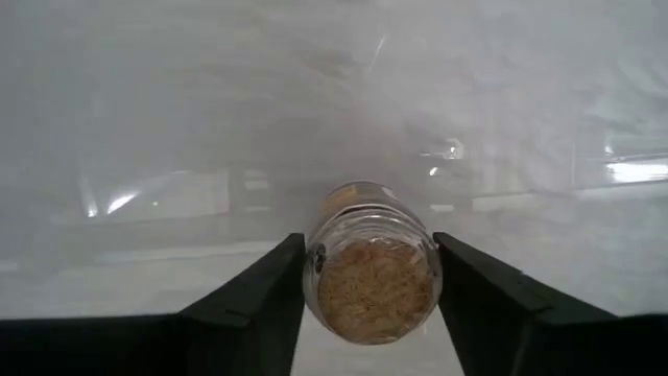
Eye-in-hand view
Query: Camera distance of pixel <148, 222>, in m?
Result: 0.146 meters.
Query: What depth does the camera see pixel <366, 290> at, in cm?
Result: 8.5 centimeters.
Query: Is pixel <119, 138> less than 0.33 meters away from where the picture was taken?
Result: Yep.
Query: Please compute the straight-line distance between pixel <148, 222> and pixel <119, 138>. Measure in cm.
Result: 3.7 centimeters.
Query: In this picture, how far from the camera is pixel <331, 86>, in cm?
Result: 13.6 centimeters.
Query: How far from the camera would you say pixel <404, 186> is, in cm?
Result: 14.3 centimeters.
